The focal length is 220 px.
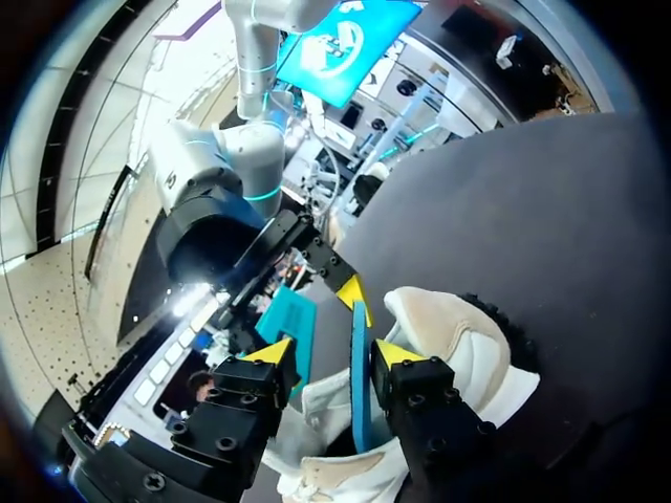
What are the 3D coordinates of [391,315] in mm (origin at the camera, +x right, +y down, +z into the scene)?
(87, 90, 320)

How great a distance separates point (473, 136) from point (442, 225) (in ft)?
0.800

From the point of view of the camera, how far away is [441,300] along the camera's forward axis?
10.4 cm

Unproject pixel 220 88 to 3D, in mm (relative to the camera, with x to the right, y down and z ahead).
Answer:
(-2647, -3935, 3568)

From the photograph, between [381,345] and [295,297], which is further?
[295,297]

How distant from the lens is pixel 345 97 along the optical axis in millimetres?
1193

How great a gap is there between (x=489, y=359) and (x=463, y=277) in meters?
0.159

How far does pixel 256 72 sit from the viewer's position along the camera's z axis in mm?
365

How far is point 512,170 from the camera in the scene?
21.2 cm

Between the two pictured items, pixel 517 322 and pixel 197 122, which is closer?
pixel 517 322

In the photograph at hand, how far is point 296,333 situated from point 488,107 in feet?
6.677

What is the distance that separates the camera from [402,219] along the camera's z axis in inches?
19.75

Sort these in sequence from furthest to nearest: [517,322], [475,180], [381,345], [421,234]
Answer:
1. [421,234]
2. [475,180]
3. [517,322]
4. [381,345]

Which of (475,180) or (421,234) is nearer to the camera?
(475,180)

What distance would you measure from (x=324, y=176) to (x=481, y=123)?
248.7 cm

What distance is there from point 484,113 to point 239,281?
2.038m

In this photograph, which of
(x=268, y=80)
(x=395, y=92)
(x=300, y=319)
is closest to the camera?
(x=268, y=80)

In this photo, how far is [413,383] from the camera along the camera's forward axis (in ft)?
0.224

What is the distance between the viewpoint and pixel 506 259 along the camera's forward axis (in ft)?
0.571

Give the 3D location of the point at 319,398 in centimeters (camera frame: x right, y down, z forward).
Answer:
(-1.1, 11.0, 14.7)

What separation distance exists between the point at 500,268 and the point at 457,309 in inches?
5.15

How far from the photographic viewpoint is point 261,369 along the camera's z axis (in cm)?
8.0

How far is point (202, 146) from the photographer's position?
20.6 cm
